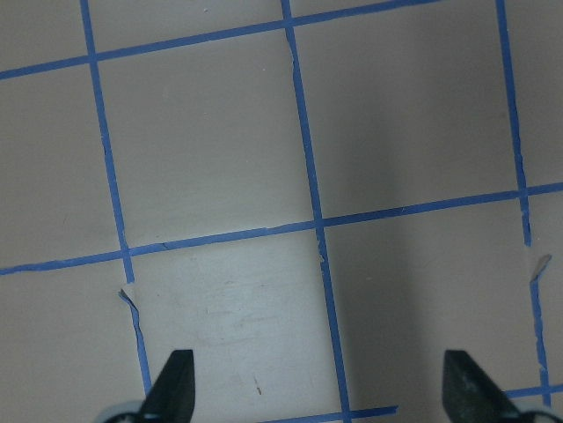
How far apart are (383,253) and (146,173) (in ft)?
0.99

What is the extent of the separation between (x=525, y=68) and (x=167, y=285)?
0.50m

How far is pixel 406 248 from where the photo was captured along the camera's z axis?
0.49 m

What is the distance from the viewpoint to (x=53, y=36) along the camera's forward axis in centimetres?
49.0

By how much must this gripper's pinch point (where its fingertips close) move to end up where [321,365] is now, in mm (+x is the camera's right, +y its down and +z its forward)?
(33, 131, 339)

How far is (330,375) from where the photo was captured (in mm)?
500

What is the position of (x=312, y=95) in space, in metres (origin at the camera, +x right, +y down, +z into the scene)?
(0.032, -0.136, 0.481)

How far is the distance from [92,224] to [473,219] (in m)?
0.46

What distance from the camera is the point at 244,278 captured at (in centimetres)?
49.7

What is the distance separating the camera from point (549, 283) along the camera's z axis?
48.1cm

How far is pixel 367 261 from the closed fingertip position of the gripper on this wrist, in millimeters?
340

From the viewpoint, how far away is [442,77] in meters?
0.47

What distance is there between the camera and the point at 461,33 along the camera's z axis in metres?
0.47

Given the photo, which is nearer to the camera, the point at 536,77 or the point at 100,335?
the point at 536,77

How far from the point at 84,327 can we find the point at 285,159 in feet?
1.08

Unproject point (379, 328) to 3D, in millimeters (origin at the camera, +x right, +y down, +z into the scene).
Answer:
(114, 142, 494)

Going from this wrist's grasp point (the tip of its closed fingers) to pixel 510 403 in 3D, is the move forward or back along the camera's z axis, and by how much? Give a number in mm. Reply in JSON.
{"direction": "back", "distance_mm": 47}

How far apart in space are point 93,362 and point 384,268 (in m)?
0.38

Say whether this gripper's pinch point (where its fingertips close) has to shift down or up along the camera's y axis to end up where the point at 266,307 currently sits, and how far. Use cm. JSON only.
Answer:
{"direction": "down", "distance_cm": 5.9}

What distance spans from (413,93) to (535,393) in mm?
389

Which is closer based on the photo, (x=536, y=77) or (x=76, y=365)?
(x=536, y=77)

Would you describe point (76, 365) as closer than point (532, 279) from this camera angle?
No

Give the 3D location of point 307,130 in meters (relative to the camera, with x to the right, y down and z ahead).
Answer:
(0.026, -0.095, 0.484)

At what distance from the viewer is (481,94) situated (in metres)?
0.47

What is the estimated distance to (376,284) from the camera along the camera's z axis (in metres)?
0.49
